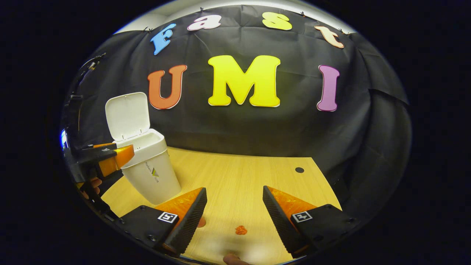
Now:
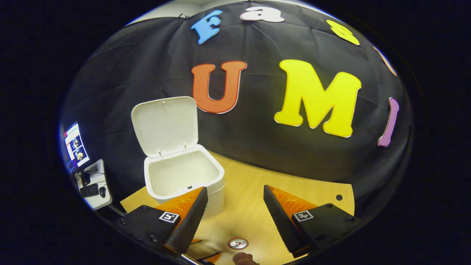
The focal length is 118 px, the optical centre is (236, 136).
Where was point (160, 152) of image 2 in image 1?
[123, 136]
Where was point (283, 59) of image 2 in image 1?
[211, 57]
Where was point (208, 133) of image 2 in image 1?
[162, 128]
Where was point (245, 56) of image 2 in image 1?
[186, 60]
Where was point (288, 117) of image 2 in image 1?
[219, 99]
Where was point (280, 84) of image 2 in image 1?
[210, 76]
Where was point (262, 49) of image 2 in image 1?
[198, 53]
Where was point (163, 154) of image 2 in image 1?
[125, 138]
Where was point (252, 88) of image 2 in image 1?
[190, 83]
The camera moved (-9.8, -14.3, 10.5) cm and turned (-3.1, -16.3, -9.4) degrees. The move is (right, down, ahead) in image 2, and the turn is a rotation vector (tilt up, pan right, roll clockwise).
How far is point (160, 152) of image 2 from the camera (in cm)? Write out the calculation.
In image 1: (123, 136)
Lens distortion: too large to triangulate
Depth: about 30.9 cm
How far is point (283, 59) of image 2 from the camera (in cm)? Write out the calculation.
In image 1: (211, 57)
Lens distortion: too large to triangulate
Depth: about 34.2 cm
